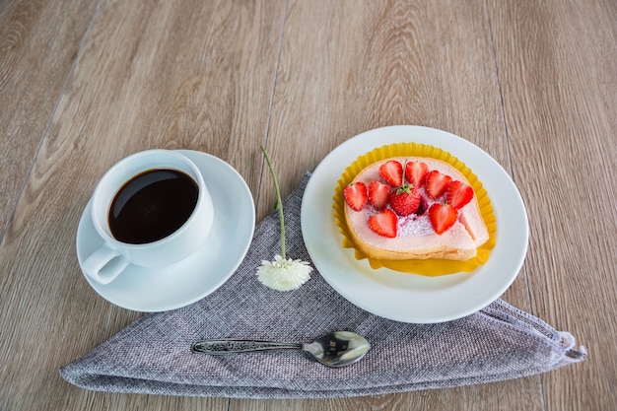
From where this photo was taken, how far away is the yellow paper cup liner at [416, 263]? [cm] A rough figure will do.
Close to 57 cm.
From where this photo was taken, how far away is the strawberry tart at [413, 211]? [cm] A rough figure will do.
Close to 57 cm.
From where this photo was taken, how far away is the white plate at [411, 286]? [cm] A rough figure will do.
Close to 56 cm.
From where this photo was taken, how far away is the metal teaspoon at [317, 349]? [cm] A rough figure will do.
Close to 55 cm.
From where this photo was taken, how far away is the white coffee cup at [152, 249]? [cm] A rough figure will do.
Close to 52 cm.
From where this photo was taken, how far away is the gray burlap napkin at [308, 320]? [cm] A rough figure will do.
Close to 57 cm.
